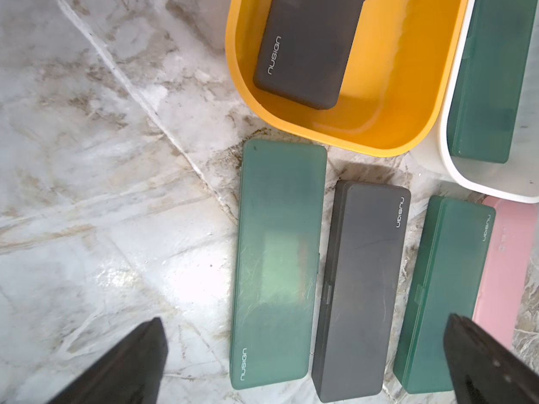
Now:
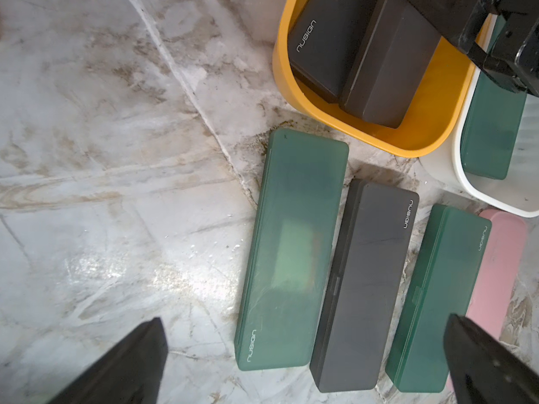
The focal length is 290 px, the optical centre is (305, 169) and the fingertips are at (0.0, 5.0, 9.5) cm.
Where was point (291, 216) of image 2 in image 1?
[273, 229]
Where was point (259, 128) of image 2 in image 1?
[230, 141]
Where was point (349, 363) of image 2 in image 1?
[350, 369]
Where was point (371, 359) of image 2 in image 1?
[374, 363]
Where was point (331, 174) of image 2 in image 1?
[311, 181]
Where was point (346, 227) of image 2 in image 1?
[334, 232]
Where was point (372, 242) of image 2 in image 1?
[362, 245]
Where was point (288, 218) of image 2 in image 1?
[270, 231]
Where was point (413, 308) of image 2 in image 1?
[415, 307]
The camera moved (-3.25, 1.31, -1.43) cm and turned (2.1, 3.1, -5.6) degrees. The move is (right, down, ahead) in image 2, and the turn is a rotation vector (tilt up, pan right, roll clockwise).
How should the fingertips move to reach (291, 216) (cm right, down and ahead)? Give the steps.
In image 1: (273, 229)
Lens distortion: small
With the camera's turn undone = (273, 229) rotated by (-2.1, -3.1, 5.6) degrees = (250, 236)
Shift in x = 250 - 291 = -41 px
Pixels from centre = 250 - 305 = -55 px
Depth = (focal length * move right - pixels from centre * move ahead) / shift = (290 * (-3.25) - (-55) * (-1.43)) / (-41) = (-942.5 - 78.65) / (-41) = -1021.15 / (-41) = 24.9 cm
Right of the camera ~ -1.2 cm
Down from the camera ~ 3.7 cm
Offset = (right, down, depth) - fingertips = (-1.2, 3.7, 24.9) - (0.0, 5.0, 9.5) = (-1.2, -1.3, 15.4) cm
If I closed now, would that point be between the fingertips? no
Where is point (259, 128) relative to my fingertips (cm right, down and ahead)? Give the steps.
In image 1: (230, 141)
Lens distortion: small
With the camera's turn undone = (230, 141) rotated by (-2.1, -3.1, 5.6) degrees = (216, 143)
Shift in x = 216 - 259 = -43 px
Pixels from centre = 216 - 305 = -89 px
Depth = (focal length * move right - pixels from centre * move ahead) / shift = (290 * (-3.25) - (-89) * (-1.43)) / (-43) = (-942.5 - 127.27) / (-43) = -1069.77 / (-43) = 24.9 cm
Right of the camera ~ -3.9 cm
Down from the camera ~ -3.3 cm
Offset = (right, down, depth) - fingertips = (-3.9, -3.3, 24.9) - (0.0, 5.0, 9.5) = (-3.9, -8.3, 15.4) cm
If I closed now, would that point be between the fingertips? no
